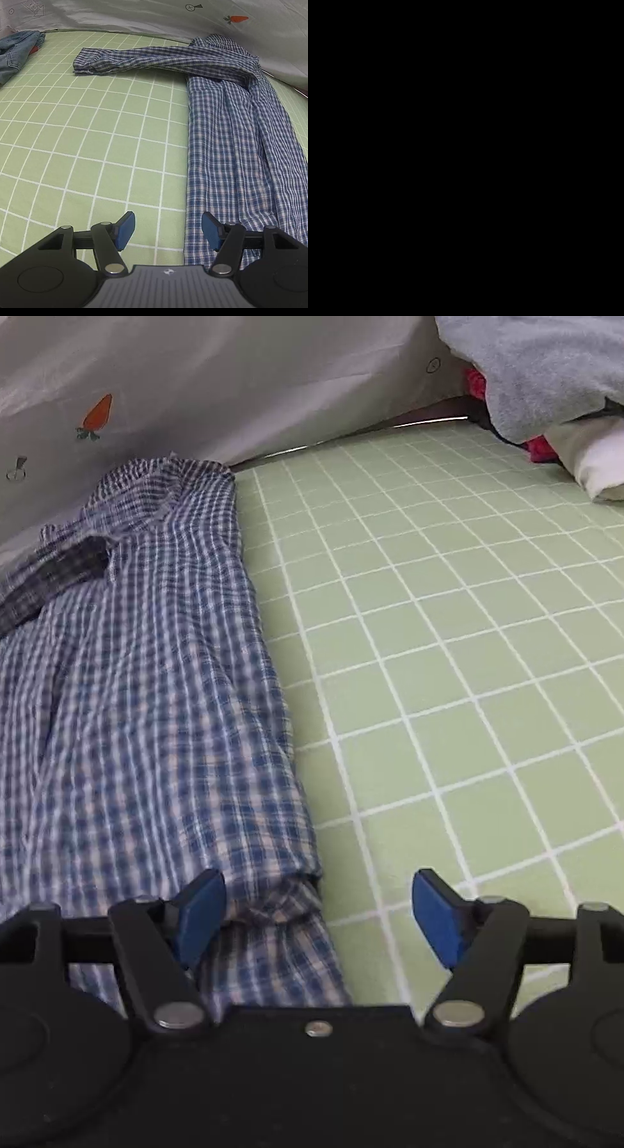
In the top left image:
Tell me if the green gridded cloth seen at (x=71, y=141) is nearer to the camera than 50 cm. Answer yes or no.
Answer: Yes
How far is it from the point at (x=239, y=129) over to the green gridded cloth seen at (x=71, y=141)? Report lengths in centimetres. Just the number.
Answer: 25
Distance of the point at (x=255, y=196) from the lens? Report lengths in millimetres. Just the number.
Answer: 214
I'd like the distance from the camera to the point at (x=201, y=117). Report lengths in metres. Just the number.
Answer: 0.26
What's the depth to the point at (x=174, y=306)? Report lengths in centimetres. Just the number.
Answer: 4
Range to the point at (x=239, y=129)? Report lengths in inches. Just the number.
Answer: 10
